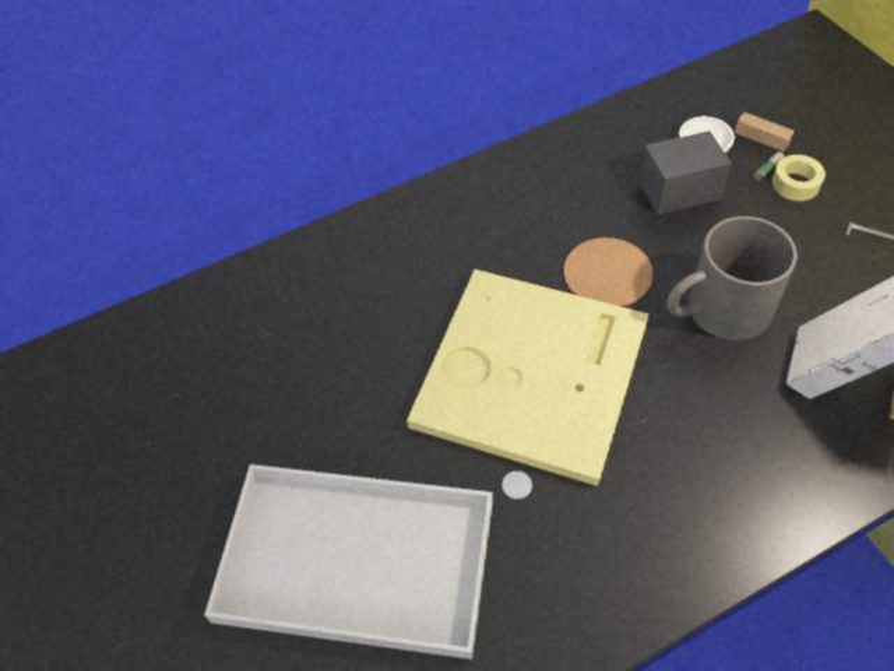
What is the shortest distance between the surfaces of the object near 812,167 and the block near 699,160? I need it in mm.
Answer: approx. 61 mm
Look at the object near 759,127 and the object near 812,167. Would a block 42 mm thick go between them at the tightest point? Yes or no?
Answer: no
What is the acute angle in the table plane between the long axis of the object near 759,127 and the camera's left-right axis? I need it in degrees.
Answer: approx. 34 deg
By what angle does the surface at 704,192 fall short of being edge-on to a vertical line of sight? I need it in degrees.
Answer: approx. 0 deg
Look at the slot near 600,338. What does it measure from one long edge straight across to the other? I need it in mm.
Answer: approx. 14 mm
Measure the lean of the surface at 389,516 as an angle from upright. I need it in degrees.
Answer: approx. 90 deg
